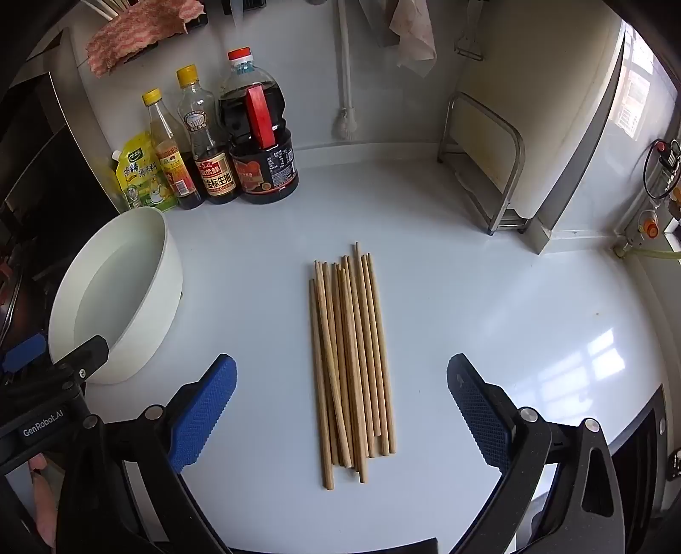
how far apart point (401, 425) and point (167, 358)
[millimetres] 284 millimetres
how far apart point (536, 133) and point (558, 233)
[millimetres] 178 millimetres
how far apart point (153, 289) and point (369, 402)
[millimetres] 258 millimetres
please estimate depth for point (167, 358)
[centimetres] 26.9 centimetres
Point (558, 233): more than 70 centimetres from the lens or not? no
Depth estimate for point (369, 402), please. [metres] 0.237 metres
